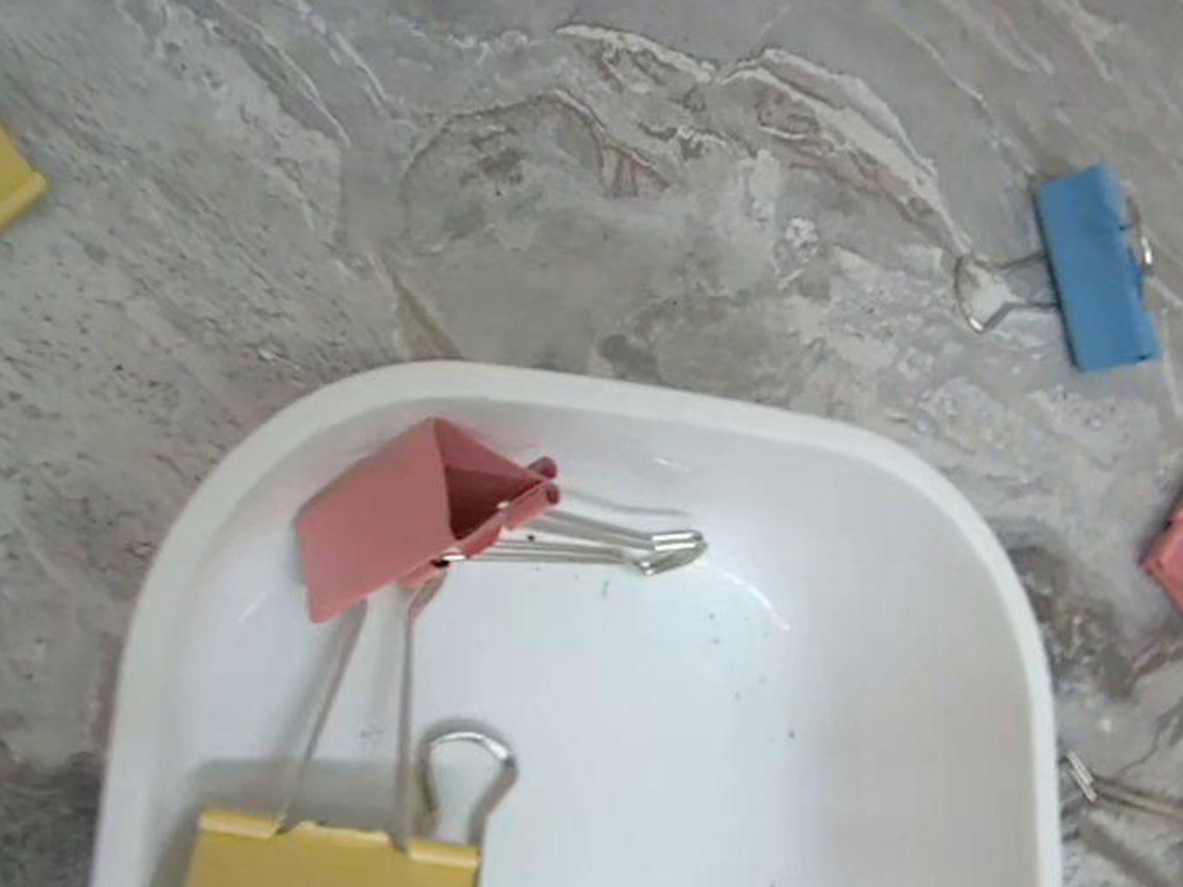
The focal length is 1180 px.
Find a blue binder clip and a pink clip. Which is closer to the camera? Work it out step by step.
Blue binder clip: at (1096, 241), depth ≈ 31.7 cm
Pink clip: at (417, 510), depth ≈ 19.5 cm
Compare the depths: 19.5 < 31.7
Closer: pink clip
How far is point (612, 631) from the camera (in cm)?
25.3
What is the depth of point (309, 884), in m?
0.21
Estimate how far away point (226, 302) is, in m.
0.24
